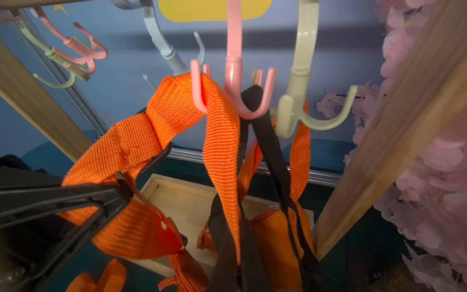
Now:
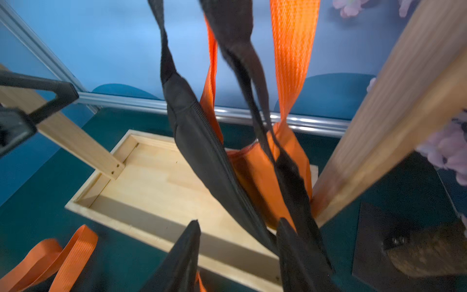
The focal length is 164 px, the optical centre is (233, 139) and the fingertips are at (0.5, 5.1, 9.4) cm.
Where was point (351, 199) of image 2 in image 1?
[336, 242]
